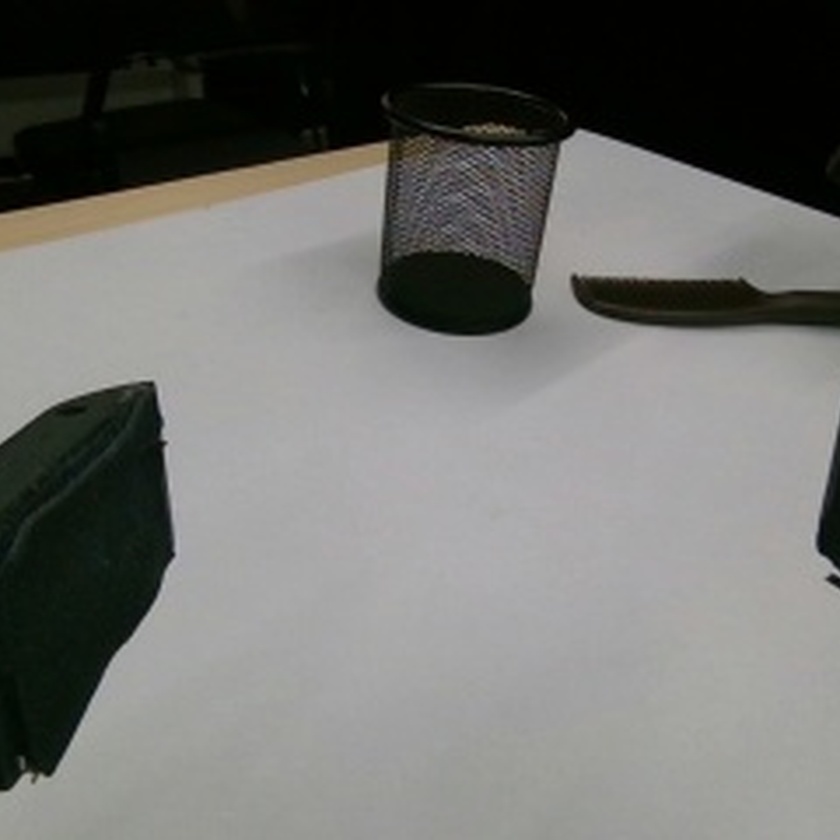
The cup at [460, 134] is roughly 0.075 meters across.
Lengthwise, the cup at [460, 134] comes in at around 0.127 meters.
From the lens, the comb at [631, 299] is about 0.417 meters away.
The distance from the camera to the cup at [460, 134] is 0.315 meters.
